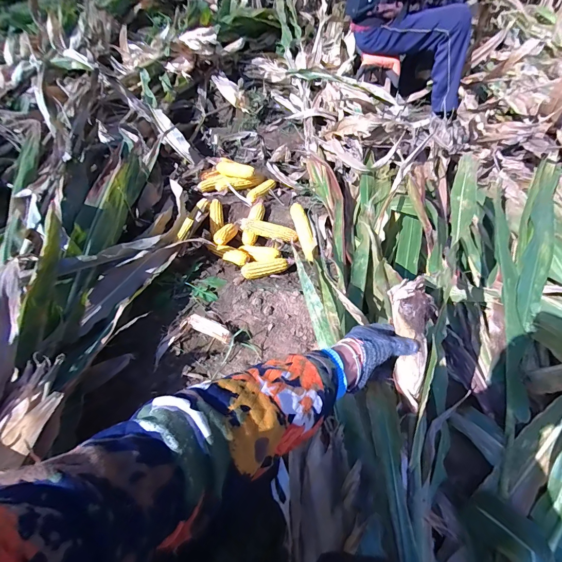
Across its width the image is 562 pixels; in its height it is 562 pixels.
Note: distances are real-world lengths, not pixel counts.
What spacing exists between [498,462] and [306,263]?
72.9 cm

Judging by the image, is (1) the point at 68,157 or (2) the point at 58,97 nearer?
(1) the point at 68,157

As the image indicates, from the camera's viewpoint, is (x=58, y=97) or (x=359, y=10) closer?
(x=58, y=97)

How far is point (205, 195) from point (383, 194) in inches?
27.75

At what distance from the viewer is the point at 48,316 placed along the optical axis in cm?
80.9

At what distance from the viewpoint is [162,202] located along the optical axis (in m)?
1.32

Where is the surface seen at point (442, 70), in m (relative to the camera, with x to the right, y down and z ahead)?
(0.801, -1.047, 1.632)

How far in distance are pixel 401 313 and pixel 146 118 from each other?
1.53 metres

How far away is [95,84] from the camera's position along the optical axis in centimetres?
154.2

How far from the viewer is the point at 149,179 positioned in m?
1.32

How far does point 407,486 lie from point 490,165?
1428 millimetres

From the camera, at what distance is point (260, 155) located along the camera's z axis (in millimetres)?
1610

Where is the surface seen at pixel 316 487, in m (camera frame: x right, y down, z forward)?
(0.064, 0.368, 0.586)

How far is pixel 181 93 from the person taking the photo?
178.7 centimetres

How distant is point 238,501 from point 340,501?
22.8 cm

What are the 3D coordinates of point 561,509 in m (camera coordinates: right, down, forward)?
(0.481, 0.391, 0.564)

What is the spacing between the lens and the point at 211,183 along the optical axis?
137.2 centimetres

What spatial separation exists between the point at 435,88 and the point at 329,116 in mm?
555

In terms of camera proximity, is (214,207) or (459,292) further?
(214,207)

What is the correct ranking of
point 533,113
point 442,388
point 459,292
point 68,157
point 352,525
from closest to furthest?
point 352,525 < point 442,388 < point 459,292 < point 68,157 < point 533,113

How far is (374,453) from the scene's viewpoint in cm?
47.5

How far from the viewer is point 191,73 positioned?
1888 mm

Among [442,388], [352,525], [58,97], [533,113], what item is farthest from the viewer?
[533,113]
